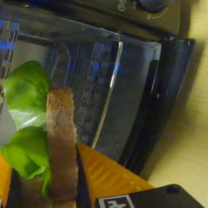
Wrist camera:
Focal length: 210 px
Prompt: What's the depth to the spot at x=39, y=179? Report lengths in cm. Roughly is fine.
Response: 10 cm

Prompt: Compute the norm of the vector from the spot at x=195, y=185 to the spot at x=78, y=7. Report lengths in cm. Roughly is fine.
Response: 20 cm

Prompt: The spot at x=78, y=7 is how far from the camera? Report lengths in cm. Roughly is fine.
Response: 12 cm

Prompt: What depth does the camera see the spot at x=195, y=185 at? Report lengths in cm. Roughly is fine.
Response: 17 cm

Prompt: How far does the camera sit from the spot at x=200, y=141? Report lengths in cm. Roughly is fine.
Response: 18 cm

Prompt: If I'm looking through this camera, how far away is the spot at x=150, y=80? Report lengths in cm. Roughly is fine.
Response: 19 cm

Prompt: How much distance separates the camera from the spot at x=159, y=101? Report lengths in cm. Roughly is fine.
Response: 19 cm

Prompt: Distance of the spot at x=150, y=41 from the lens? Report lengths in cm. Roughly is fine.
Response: 17 cm

